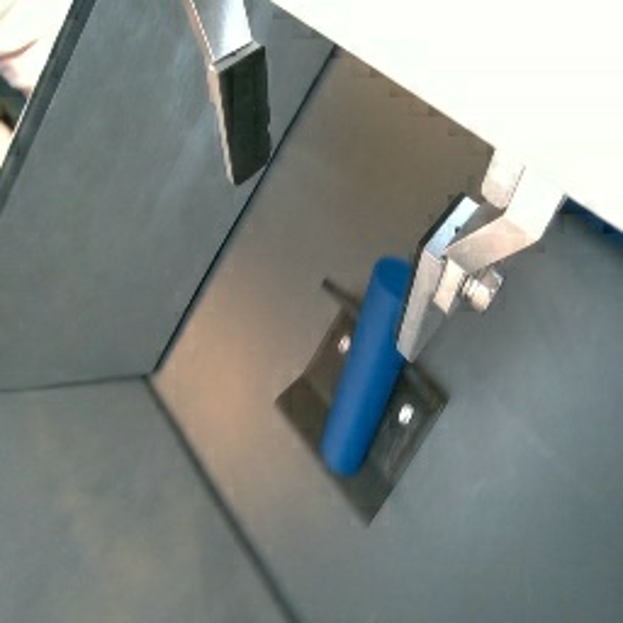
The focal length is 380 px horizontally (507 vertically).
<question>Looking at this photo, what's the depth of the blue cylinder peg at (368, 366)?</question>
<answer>The depth is 0.273 meters.</answer>
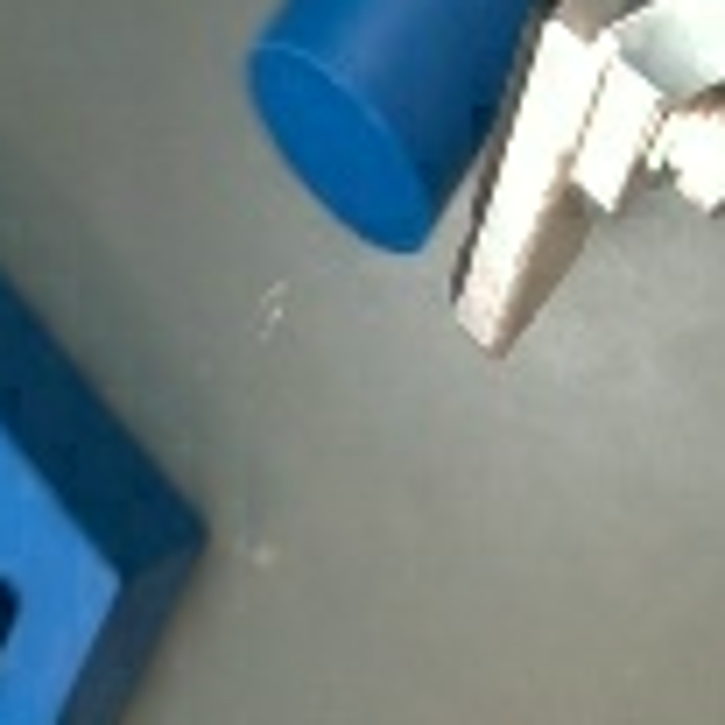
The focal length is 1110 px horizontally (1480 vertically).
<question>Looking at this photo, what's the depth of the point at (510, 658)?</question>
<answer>The depth is 0.309 meters.</answer>
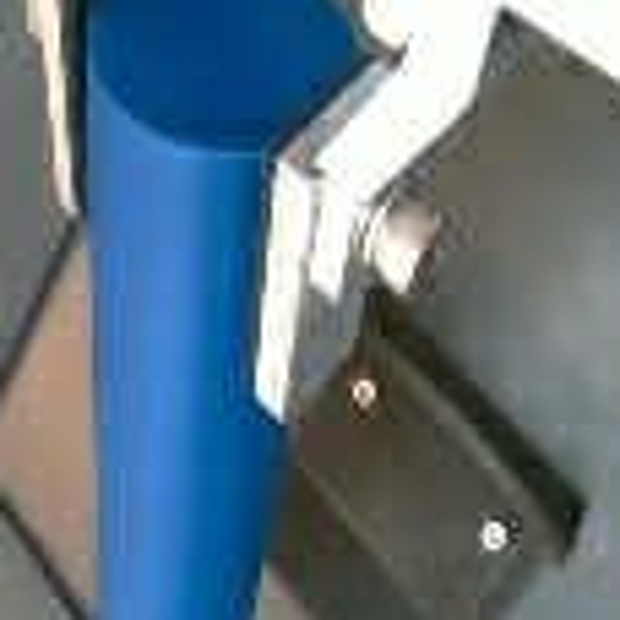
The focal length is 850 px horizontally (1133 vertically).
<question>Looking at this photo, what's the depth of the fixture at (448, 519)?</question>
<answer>The depth is 0.403 meters.</answer>
